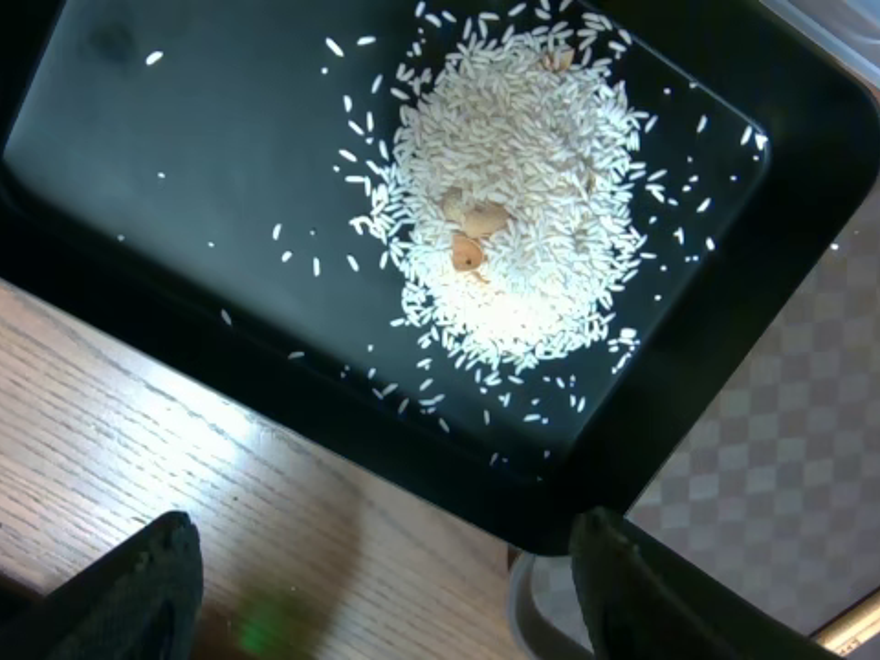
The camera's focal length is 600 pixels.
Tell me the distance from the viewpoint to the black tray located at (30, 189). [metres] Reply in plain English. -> Looking through the camera, the black tray is about 0.216 m away.
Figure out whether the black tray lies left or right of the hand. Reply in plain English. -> For alignment with the black tray, the direction of travel is left.
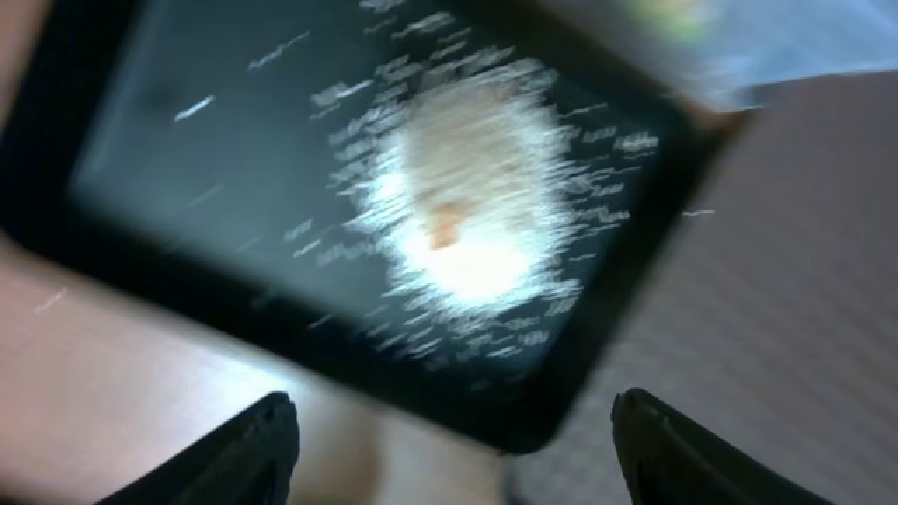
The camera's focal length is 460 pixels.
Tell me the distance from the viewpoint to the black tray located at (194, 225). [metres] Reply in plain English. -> Looking through the camera, the black tray is about 0.220 m away.
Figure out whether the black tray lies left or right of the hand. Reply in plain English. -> For alignment with the black tray, the direction of travel is left.
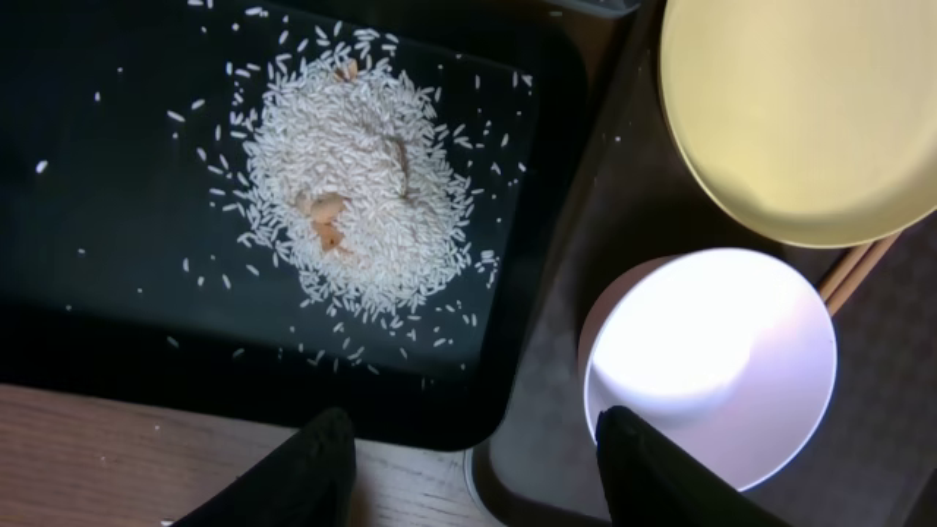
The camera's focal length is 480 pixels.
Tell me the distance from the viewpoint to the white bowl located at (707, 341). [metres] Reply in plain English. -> Looking through the camera, the white bowl is about 0.256 m away.
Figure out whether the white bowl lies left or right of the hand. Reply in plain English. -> For alignment with the white bowl, the direction of travel is right.
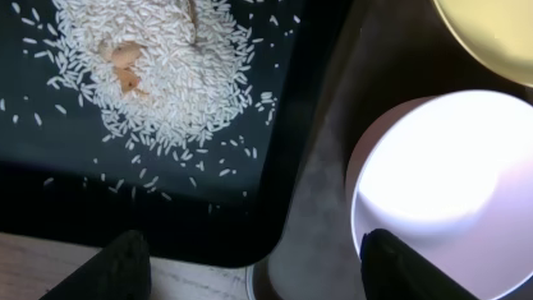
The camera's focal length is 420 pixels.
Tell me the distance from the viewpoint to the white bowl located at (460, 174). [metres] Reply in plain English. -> Looking through the camera, the white bowl is about 0.256 m away.
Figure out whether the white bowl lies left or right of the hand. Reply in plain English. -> For alignment with the white bowl, the direction of travel is right.
